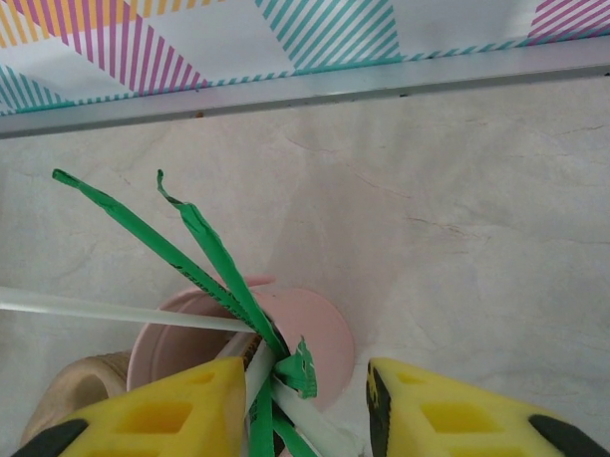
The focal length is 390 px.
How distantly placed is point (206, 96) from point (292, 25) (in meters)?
0.12

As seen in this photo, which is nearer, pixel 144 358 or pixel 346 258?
pixel 144 358

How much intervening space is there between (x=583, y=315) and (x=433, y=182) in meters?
0.12

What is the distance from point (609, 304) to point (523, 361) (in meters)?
0.06

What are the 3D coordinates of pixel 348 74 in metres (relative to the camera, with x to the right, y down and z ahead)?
(0.036, -0.127, 0.323)

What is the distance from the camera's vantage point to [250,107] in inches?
13.48

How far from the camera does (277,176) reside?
0.32m

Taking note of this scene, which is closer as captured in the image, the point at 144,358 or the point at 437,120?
the point at 144,358

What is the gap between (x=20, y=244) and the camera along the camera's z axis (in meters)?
0.40

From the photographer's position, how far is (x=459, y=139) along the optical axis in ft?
0.90

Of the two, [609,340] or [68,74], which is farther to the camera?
[68,74]

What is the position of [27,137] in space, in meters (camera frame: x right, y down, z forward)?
(-0.303, -0.099, 0.419)

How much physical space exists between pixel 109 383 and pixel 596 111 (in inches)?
13.82

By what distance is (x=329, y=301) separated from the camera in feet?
0.94

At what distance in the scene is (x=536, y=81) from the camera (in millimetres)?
271

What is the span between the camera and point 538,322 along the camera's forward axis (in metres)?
0.24

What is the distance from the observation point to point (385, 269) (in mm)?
277

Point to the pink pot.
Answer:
(319, 334)
